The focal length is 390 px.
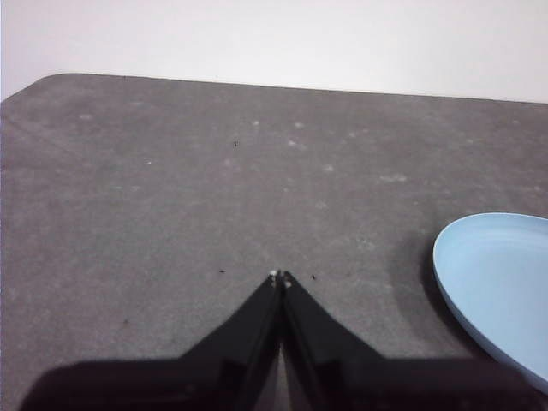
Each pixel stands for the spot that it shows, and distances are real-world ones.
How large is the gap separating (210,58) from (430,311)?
0.60m

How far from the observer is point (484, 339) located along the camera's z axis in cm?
24.9

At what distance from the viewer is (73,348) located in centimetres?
24.0

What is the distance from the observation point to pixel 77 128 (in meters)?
0.51

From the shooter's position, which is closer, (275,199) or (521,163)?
(275,199)

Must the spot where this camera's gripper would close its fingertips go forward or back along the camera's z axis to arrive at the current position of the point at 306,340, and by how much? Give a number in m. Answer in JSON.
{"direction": "back", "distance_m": 0.047}

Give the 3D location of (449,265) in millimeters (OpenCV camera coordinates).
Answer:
(142, 50, 327)

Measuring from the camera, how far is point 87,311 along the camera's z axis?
0.868ft

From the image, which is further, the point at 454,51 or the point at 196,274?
the point at 454,51

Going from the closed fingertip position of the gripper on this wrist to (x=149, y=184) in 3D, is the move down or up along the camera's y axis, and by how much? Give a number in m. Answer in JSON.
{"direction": "up", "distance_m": 0.050}

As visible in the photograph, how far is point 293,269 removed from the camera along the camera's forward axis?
1.042ft

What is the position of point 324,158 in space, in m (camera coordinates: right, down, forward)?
(0.057, -0.061, 0.499)

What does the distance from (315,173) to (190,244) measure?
7.55 inches

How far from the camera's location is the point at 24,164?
0.42 meters

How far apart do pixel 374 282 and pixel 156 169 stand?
0.879 feet

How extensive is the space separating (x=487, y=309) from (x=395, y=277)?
0.229 ft

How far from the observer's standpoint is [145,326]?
0.26m

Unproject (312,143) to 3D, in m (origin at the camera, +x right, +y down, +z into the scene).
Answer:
(0.045, -0.087, 0.538)

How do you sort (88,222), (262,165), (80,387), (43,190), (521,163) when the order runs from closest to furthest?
(80,387), (88,222), (43,190), (262,165), (521,163)

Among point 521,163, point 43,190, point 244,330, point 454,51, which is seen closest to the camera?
point 244,330

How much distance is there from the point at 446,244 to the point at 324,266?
0.352ft

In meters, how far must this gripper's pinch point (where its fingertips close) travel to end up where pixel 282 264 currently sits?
0.19

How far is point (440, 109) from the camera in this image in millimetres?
719

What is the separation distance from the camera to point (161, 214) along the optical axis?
1.194ft

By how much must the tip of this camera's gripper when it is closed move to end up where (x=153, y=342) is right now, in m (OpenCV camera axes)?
(-0.081, 0.060, 0.116)

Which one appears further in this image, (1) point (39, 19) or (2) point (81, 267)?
(1) point (39, 19)

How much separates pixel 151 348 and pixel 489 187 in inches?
16.47
